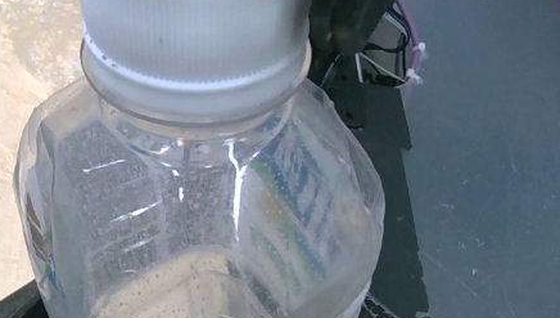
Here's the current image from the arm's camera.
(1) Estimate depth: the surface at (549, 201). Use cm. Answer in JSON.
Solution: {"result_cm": 51.5}
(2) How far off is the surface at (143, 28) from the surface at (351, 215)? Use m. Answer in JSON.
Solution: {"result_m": 0.052}
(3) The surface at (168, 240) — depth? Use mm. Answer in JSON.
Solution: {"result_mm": 82}
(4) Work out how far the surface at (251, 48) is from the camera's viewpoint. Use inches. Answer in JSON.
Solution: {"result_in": 2.6}
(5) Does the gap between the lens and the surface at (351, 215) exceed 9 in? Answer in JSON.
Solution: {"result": false}
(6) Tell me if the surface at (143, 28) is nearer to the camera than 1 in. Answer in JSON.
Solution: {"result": false}
